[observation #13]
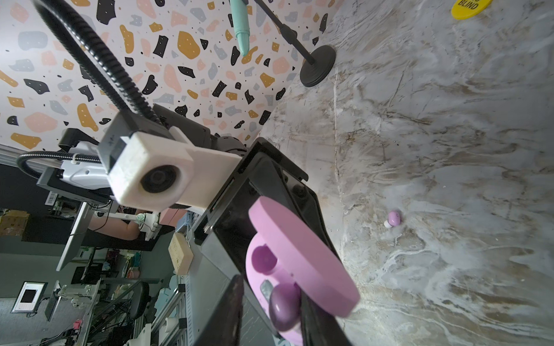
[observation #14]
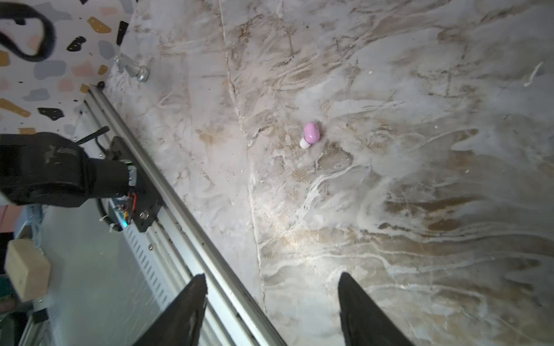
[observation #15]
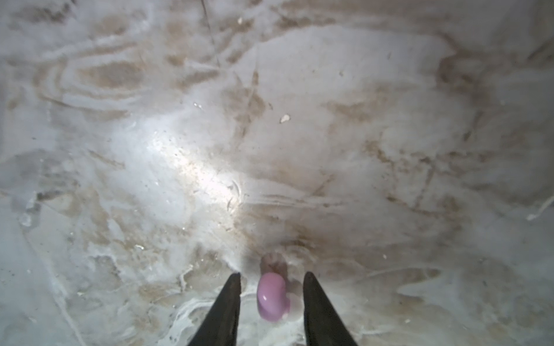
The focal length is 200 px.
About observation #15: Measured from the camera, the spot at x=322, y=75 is 7.4 cm away.
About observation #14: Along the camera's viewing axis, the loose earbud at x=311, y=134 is 20.8 cm out.
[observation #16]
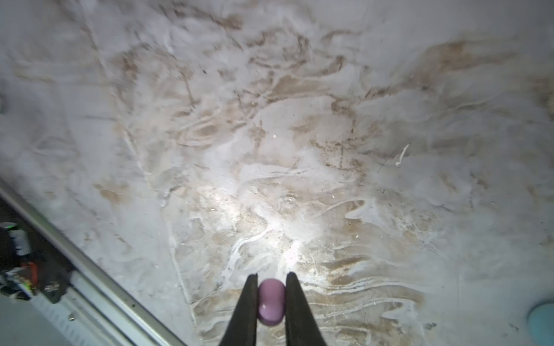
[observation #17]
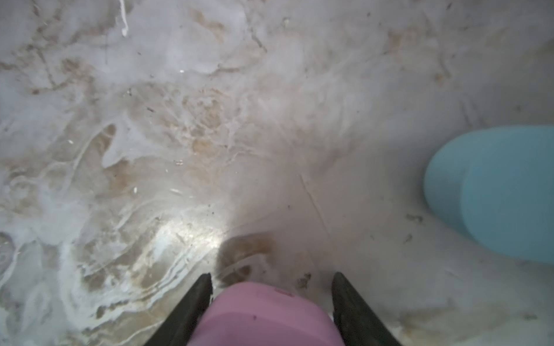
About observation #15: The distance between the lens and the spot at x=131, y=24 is 7.4 cm.
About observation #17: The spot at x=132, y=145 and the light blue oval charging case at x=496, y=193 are 14.6 cm apart.
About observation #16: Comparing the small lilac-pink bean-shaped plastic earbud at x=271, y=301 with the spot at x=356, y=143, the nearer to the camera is the small lilac-pink bean-shaped plastic earbud at x=271, y=301.
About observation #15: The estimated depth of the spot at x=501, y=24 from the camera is 6.6 cm.
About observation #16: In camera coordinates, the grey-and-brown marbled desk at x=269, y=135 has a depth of 18.9 cm.
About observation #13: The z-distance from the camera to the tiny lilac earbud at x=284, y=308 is 9.5 cm.
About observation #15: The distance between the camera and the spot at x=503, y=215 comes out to 8.5 cm.
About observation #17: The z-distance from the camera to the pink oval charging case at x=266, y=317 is 6.8 cm.
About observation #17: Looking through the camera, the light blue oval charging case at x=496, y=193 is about 6.3 cm away.
